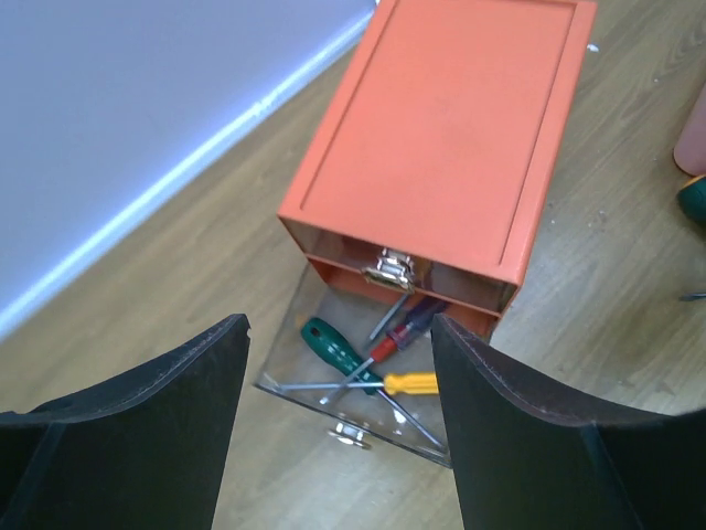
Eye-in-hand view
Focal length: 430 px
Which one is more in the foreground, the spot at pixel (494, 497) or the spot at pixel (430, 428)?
The spot at pixel (494, 497).

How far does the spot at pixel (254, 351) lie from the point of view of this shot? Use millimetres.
415 mm.

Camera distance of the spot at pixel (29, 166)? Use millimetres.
397 mm.

